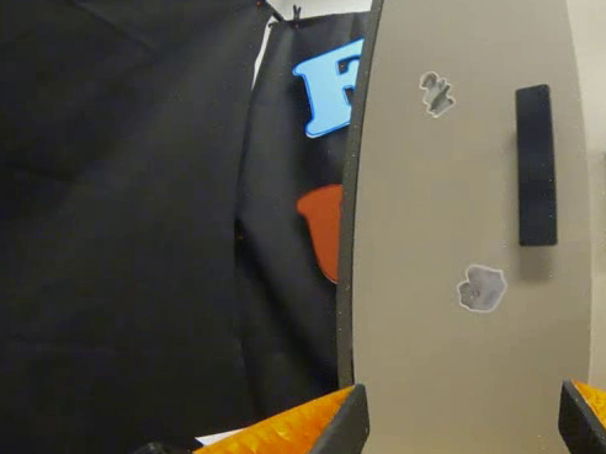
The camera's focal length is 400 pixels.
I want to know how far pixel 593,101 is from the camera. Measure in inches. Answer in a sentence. Pixel 593,101 lies at roughly 11.6 in from the camera.
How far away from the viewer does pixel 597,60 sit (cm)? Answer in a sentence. From the viewpoint of this photo, pixel 597,60 is 29.7 cm away.
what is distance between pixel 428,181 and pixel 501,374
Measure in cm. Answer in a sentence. Going straight from pixel 428,181 to pixel 501,374 covers 20.8 cm.
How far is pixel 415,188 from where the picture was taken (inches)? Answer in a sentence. Pixel 415,188 lies at roughly 14.1 in from the camera.
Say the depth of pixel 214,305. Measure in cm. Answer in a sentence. Pixel 214,305 appears at a camera distance of 92.5 cm.
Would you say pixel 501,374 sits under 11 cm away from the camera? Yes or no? no
